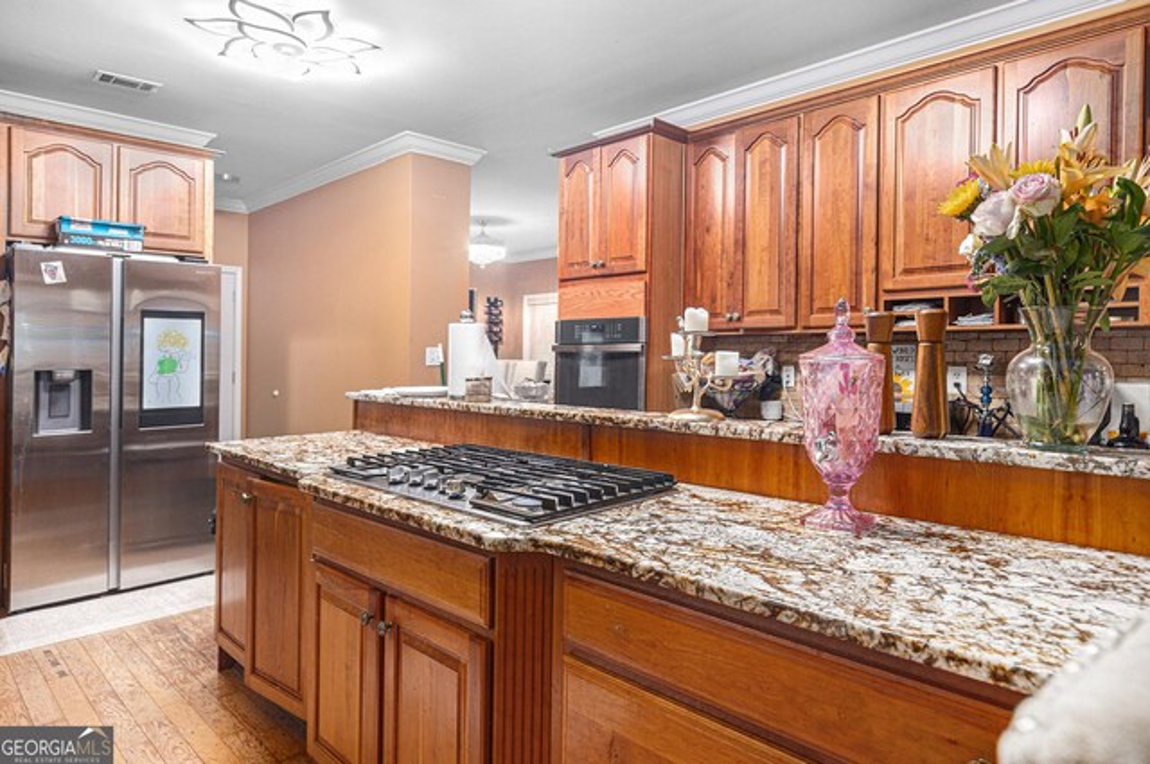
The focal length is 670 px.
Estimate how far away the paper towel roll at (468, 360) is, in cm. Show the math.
Endpoints: (460, 321), (462, 397)
Physical span ~ 29.0 cm
Span in pixels = sqrt((462 - 460)**2 + (397 - 321)**2) = 76 px
Distance from the camera = focal length * physical span / span in pixels = 670 * 29.0 / 76 = 255.7 cm
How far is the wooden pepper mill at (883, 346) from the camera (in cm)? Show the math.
Endpoints: (879, 311), (881, 434)
Physical span ~ 25.8 cm
Span in pixels = sqrt((881 - 879)**2 + (434 - 311)**2) = 123 px
Distance from the camera = focal length * physical span / span in pixels = 670 * 25.8 / 123 = 140.5 cm
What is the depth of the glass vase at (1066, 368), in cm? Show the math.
Endpoints: (1061, 306), (1061, 448)
Physical span ~ 26.3 cm
Span in pixels = 448 - 306 = 142 px
Distance from the camera = focal length * physical span / span in pixels = 670 * 26.3 / 142 = 124.1 cm
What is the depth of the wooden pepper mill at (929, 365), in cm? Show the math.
Endpoints: (930, 308), (929, 439)
Physical span ~ 27.5 cm
Span in pixels = sqrt((930 - 929)**2 + (439 - 308)**2) = 131 px
Distance from the camera = focal length * physical span / span in pixels = 670 * 27.5 / 131 = 140.6 cm
